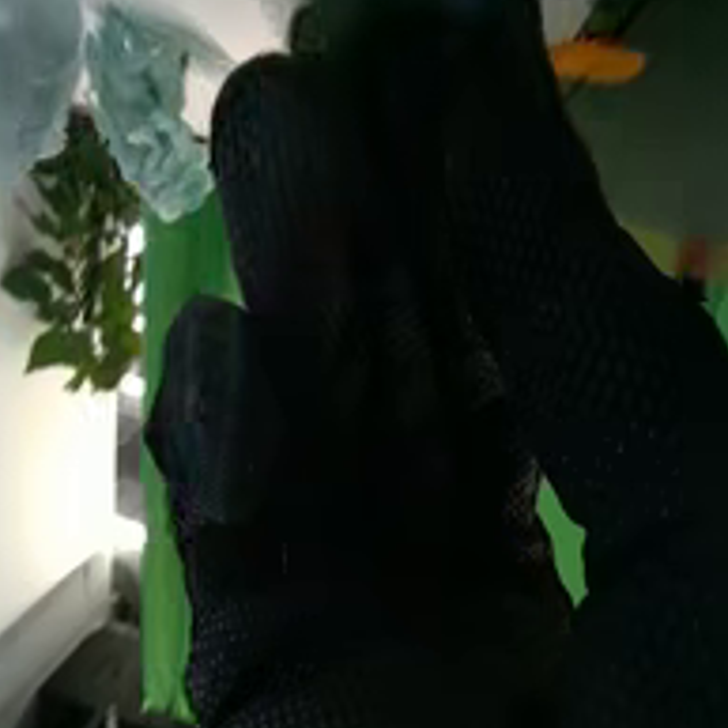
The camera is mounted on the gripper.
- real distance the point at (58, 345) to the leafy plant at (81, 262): 1 foot
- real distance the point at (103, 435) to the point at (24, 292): 3 feet
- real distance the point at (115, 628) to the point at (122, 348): 4 feet
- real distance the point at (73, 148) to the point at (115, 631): 6 feet
